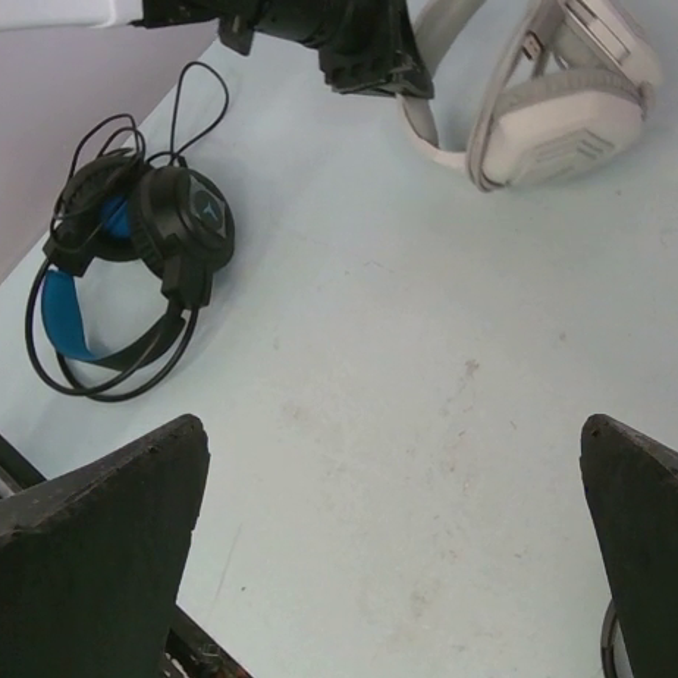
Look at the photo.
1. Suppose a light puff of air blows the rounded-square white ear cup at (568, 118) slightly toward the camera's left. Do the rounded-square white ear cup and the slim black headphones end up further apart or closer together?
closer together
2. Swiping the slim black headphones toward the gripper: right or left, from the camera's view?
right
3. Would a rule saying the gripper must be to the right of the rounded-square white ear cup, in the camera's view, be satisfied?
no
